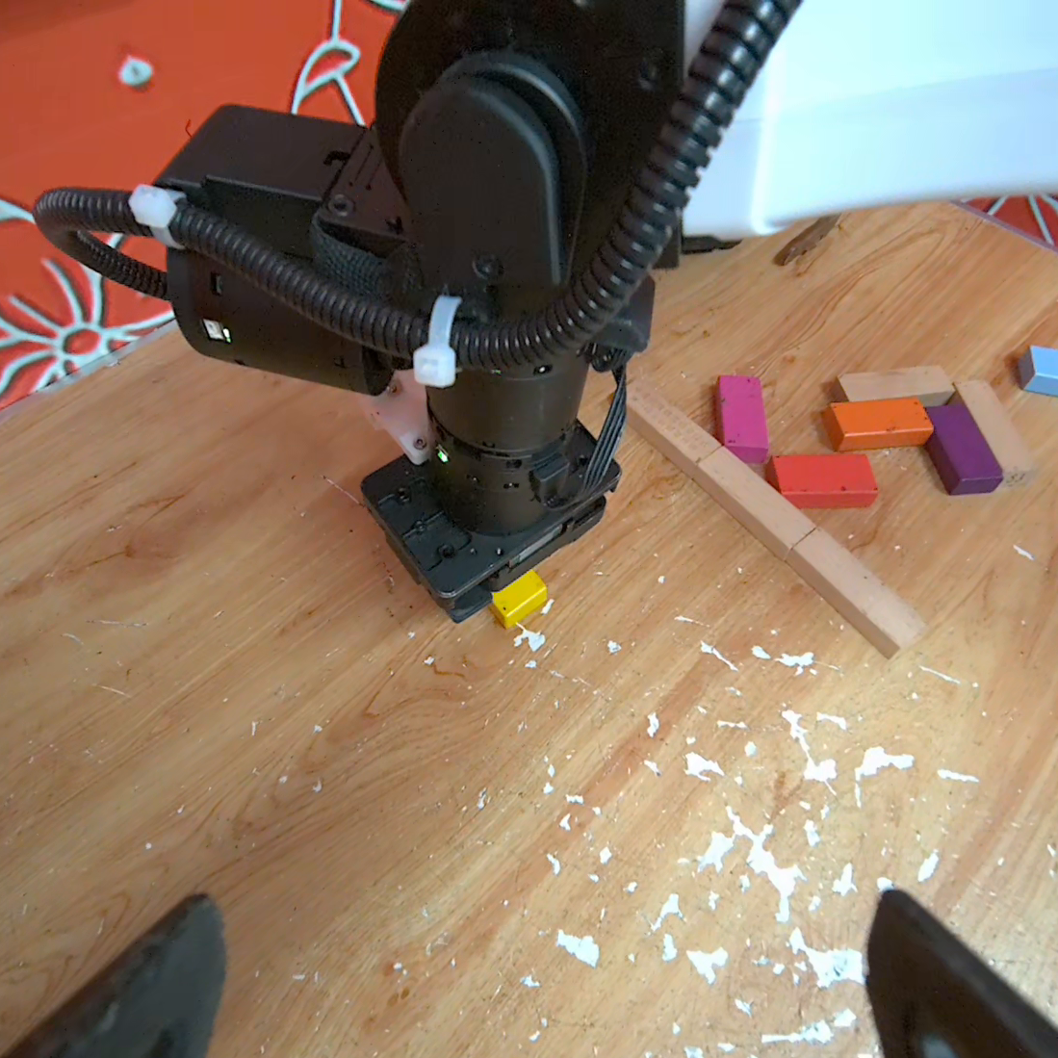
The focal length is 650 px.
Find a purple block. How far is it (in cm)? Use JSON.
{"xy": [959, 451], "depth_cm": 41.2}
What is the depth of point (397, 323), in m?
0.17
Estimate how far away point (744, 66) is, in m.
0.12
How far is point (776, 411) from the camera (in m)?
0.45
